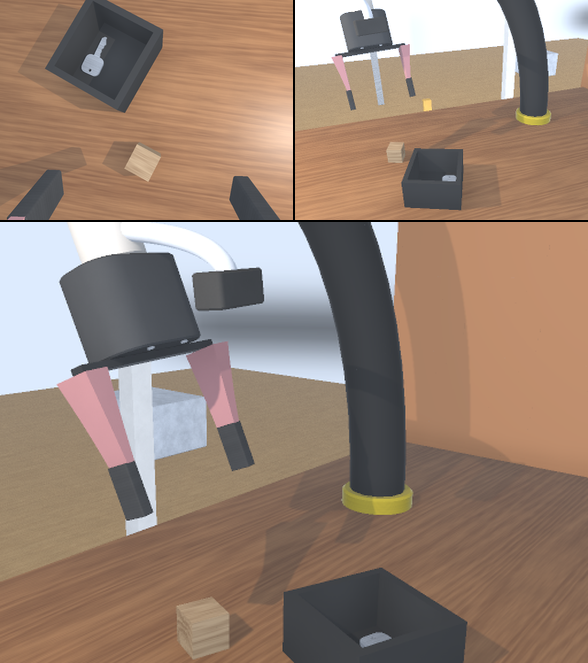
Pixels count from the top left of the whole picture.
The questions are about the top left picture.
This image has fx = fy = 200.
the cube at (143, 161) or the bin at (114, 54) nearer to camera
The cube.

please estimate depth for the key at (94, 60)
~0.268 m.

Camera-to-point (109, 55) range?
~0.270 m.

